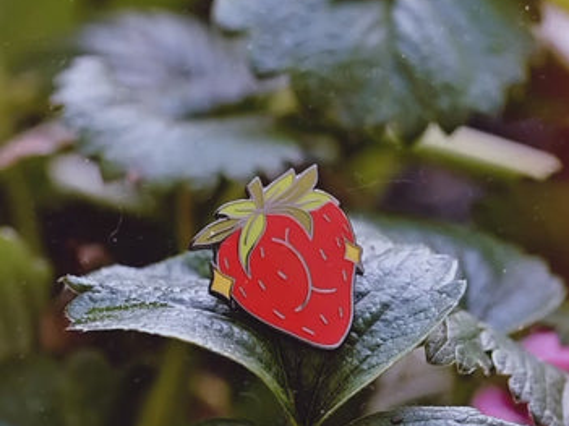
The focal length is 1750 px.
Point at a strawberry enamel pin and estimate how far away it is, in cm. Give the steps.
Location: (287, 258)
Edge pixels: (247, 187), (342, 342)
Size in pixels = √((342 - 247)² + (342 - 187)²) = 182 px
Actual size ≈ 3.0 cm
Distance = focal length × actual size / size in pixels = 1750 × 3.0 / 182 = 28.8 cm
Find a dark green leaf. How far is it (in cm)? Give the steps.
Location: (269, 355)
Edge pixels: (68, 313), (438, 323)
Size in pixels = √((438 - 68)² + (323 - 313)²) = 370 px
Actual size ≈ 6.0 cm
Distance = focal length × actual size / size in pixels = 1750 × 6.0 / 370 = 28.4 cm
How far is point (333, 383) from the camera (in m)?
0.283
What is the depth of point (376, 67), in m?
0.350
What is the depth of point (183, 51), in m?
0.395
